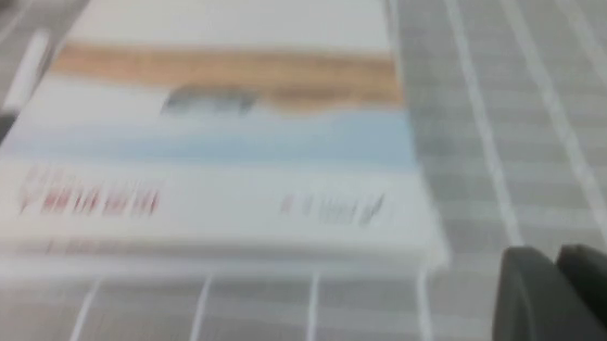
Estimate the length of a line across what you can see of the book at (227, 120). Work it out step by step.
Real size ≈ 21.2 cm
Edge pixels: (23, 111), (409, 129)
Apparent size = √((409 − 23)² + (129 − 111)²) = 386 px
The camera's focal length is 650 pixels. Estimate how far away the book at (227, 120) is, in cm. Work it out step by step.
Distance = focal length × real size ÷ apparent size = 650 × 21.2 ÷ 386 = 35.7 cm
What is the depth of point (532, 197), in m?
0.35
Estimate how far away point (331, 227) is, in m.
0.29
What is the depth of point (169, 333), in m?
0.27
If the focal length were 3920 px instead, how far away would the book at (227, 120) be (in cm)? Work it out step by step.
Distance = focal length × real size ÷ apparent size = 3920 × 21.2 ÷ 386 = 215.3 cm
